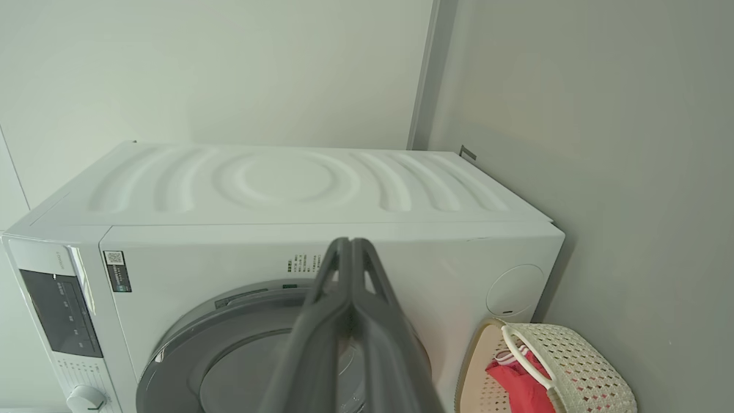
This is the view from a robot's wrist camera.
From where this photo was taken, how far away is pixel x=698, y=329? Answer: 16.7 inches.
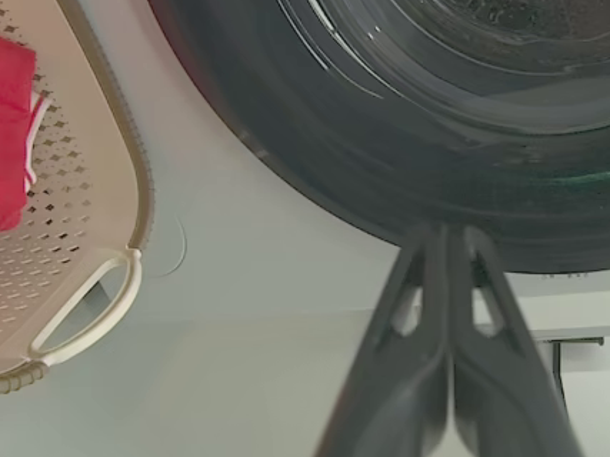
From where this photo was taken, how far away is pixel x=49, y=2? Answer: 19.7 inches.
